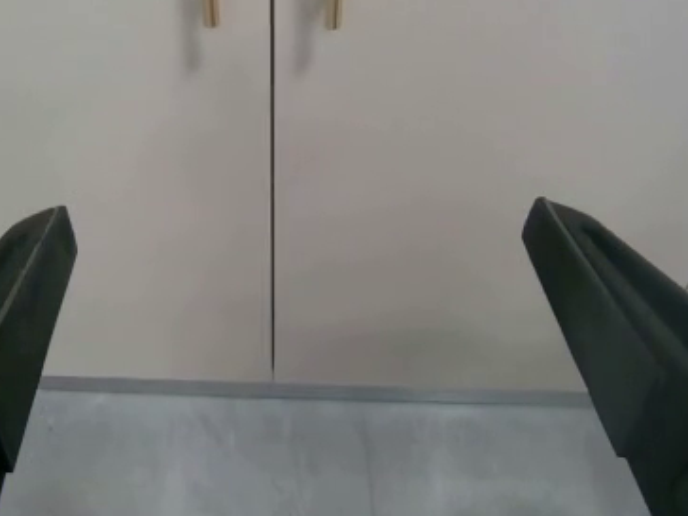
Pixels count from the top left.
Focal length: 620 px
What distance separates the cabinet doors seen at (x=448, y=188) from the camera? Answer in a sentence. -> From where the picture was taken, the cabinet doors seen at (x=448, y=188) are about 541 millimeters away.
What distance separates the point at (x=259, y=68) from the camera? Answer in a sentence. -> From where the picture was taken, the point at (x=259, y=68) is about 449 millimeters away.
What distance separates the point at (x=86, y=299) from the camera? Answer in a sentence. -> From where the picture was taken, the point at (x=86, y=299) is about 597 millimeters away.
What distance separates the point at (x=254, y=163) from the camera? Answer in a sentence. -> From where the picture was taken, the point at (x=254, y=163) is about 506 millimeters away.
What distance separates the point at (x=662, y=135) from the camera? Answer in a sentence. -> From where the picture was taken, the point at (x=662, y=135) is about 523 millimeters away.
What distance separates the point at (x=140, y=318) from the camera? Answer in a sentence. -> From where the picture was taken, the point at (x=140, y=318) is about 623 millimeters away.
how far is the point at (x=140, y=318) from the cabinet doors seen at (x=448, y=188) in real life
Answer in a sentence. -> As the crow flies, the cabinet doors seen at (x=448, y=188) to the point at (x=140, y=318) is 334 millimeters.
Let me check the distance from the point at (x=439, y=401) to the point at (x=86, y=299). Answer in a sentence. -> Measured point to point, the point at (x=439, y=401) and the point at (x=86, y=299) are 480 millimeters apart.
